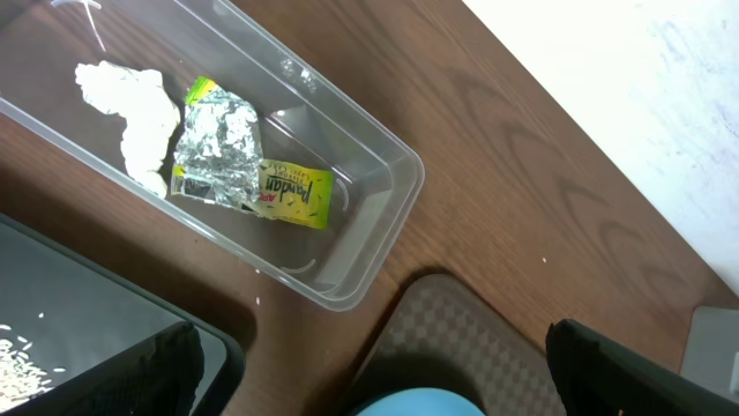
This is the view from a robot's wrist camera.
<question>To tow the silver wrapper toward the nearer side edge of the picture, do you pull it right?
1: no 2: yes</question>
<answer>1: no</answer>
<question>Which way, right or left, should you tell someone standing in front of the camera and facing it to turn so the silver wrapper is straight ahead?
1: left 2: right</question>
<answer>2: right</answer>
